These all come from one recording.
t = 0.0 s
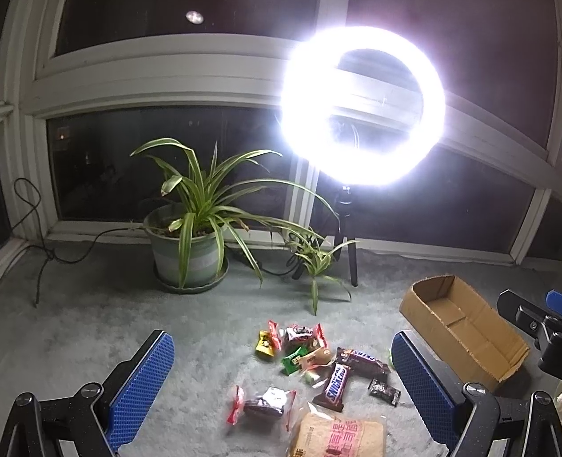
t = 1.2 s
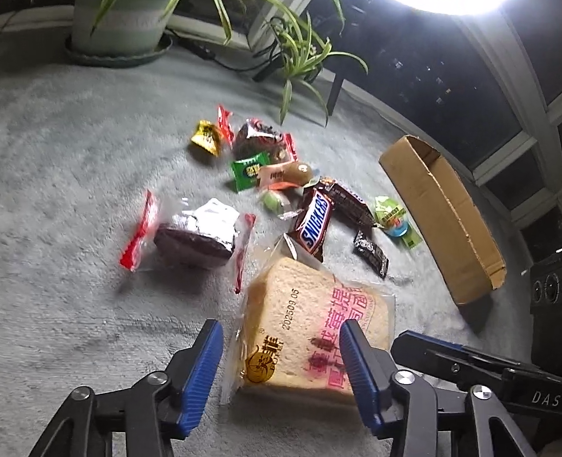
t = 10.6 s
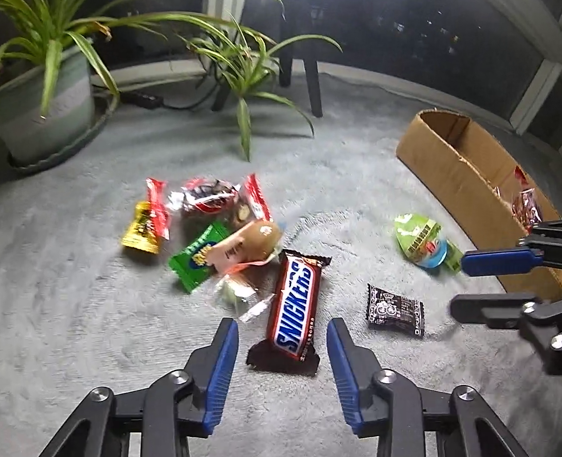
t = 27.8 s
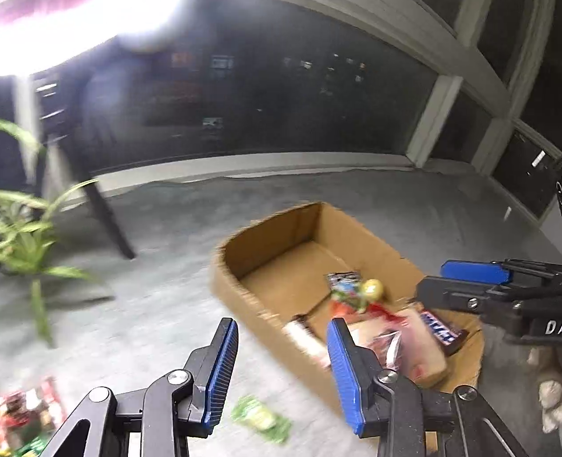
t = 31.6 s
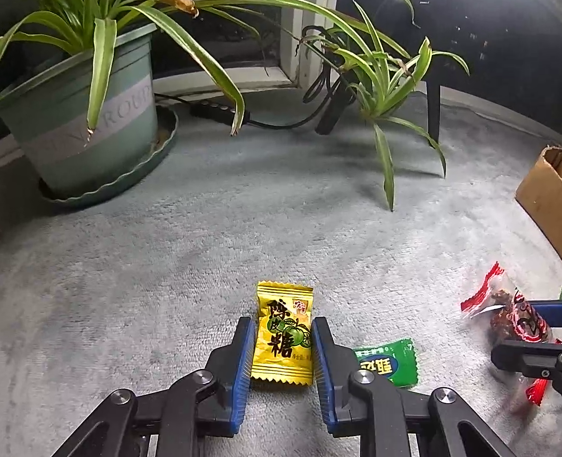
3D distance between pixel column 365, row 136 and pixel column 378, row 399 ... 24.1 centimeters
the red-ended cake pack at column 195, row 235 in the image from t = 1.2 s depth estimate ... 14.5 centimeters
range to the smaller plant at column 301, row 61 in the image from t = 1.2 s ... 29.8 centimeters
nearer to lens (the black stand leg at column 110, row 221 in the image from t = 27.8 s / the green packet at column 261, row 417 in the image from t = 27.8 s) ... the green packet
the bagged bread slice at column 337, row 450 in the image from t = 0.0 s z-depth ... 21.3 centimeters
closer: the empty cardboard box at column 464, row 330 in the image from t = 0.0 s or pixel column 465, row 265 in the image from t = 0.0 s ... the empty cardboard box at column 464, row 330 in the image from t = 0.0 s
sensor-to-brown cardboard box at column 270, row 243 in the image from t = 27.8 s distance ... 30.3 centimeters
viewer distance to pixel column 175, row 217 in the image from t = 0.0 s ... 50.1 centimeters
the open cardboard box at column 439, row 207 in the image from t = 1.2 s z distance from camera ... 32.2 centimeters
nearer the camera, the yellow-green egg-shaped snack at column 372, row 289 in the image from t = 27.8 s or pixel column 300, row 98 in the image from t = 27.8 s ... the yellow-green egg-shaped snack at column 372, row 289 in the image from t = 27.8 s
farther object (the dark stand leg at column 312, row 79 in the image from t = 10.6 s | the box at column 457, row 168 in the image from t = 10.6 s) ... the dark stand leg
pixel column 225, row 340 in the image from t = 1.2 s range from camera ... 15.3 centimeters
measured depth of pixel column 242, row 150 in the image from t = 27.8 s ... 48.6 centimeters
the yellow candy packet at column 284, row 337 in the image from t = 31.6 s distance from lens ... 11.6 centimeters
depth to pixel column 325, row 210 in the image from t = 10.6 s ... 22.7 centimeters
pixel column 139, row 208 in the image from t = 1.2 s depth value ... 17.0 centimeters
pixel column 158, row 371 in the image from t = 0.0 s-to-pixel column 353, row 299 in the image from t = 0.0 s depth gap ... 41.6 centimeters
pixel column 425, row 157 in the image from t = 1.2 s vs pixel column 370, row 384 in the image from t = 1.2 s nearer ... pixel column 370, row 384 in the image from t = 1.2 s
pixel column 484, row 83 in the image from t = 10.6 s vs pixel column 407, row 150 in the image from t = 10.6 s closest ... pixel column 407, row 150 in the image from t = 10.6 s
